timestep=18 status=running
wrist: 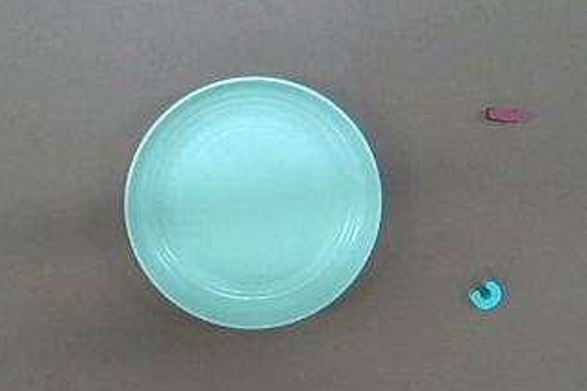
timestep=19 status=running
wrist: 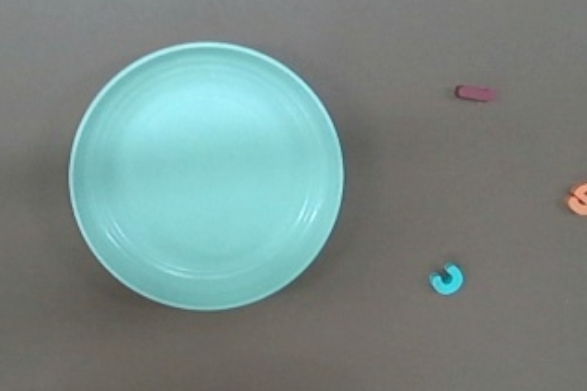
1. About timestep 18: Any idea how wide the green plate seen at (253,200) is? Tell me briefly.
roughly 0.198 meters
